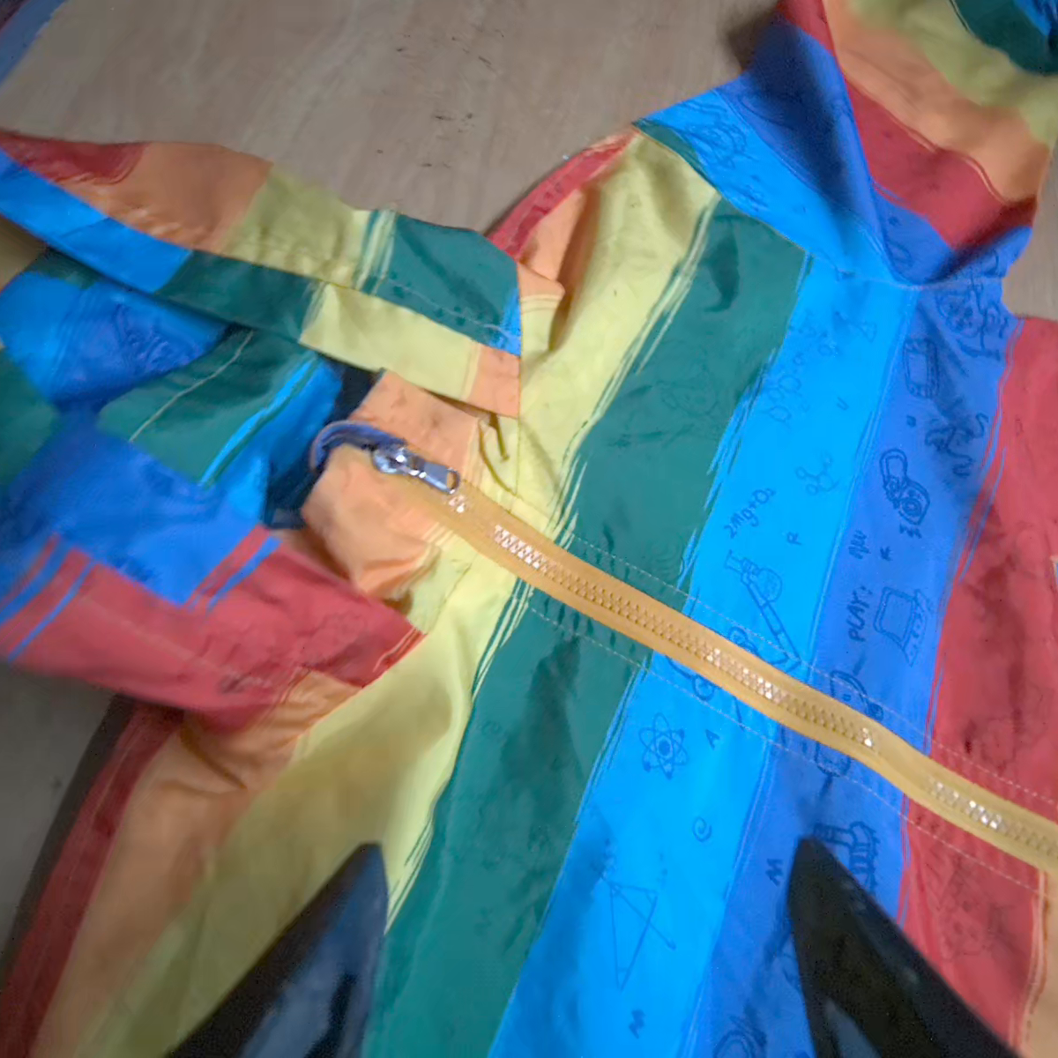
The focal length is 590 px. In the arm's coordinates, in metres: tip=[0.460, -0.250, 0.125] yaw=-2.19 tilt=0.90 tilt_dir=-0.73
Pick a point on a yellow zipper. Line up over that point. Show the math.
Yellow zipper: at (814, 714)
Going straight down, the gripper lands at: (521, 836)
Offset right in the image ~ 0.108 m
Offset up in the image ~ 0.038 m
Image right, in the arm's axes = (cos(yaw), sin(yaw)) = (cos(-2.19), sin(-2.19)) = (-0.580, -0.814)
Image up, in the arm's axes = (-sin(yaw), cos(yaw)) = (0.814, -0.580)
Move = offset right * image right + offset up * image up = 0.108 * (-0.580, -0.814) + 0.038 * (0.814, -0.580) = (-0.032, -0.110) m
Goal = tip + move = (0.460, -0.250) + (-0.032, -0.110) = (0.428, -0.360) m
Length of the move = sqrt((-0.032)**2 + (-0.110)**2) = 0.115 m
Lined up already (within 0.02 m)? 0.115 >= 0.02, so no
